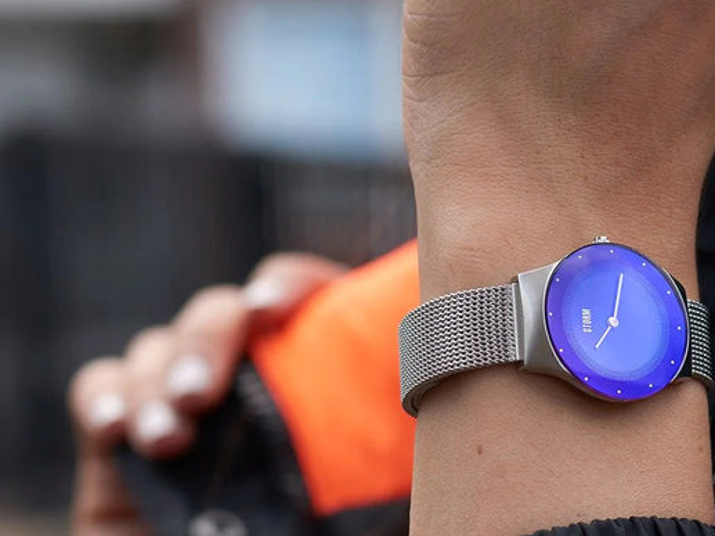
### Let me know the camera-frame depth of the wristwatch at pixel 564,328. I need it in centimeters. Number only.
41.7

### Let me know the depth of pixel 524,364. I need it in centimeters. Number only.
41.8

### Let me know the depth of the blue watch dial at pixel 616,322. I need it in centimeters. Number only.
42.6

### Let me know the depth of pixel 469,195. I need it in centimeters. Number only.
42.6

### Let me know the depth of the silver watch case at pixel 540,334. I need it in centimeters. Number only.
41.3

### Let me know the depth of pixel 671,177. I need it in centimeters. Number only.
43.0

